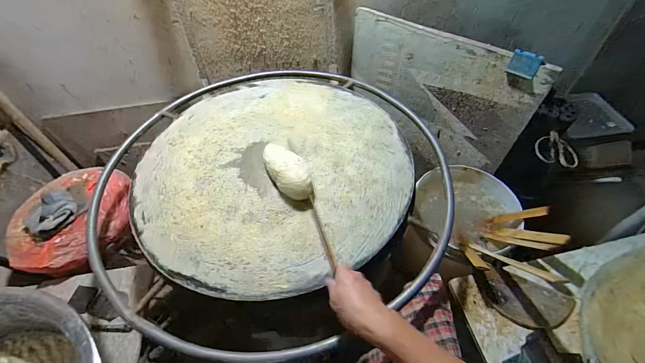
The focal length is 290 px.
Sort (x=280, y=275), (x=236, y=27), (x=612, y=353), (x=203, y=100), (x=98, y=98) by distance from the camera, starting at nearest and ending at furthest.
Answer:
(x=280, y=275) < (x=612, y=353) < (x=203, y=100) < (x=236, y=27) < (x=98, y=98)

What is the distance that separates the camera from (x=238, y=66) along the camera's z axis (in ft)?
3.440

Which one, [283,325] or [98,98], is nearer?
[283,325]

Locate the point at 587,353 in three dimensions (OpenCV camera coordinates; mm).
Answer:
(528, 343, 586)

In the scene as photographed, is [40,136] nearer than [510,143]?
No

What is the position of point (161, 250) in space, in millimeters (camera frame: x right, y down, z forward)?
(-308, 131, 561)

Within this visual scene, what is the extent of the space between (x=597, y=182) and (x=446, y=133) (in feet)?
2.525

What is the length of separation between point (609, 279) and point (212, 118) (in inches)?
39.59

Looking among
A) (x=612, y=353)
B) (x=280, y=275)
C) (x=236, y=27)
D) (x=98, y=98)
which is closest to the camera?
(x=280, y=275)

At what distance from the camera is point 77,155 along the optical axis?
1.158m

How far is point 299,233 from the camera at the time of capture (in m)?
0.577

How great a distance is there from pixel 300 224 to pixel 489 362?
1.513 ft

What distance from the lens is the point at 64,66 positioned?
3.151 ft

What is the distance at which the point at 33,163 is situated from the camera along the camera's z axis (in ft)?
3.463

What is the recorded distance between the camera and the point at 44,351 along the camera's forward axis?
1.966ft

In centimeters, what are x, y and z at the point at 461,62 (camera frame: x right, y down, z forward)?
(40.2, -34.5, 85.1)

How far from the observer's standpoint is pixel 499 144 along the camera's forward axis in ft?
2.950

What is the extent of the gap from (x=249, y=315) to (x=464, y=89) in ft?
3.234

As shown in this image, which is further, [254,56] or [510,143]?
[254,56]

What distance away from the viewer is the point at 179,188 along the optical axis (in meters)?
0.652

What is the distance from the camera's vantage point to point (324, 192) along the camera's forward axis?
631mm

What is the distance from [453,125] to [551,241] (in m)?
0.465

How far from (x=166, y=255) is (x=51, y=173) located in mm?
928
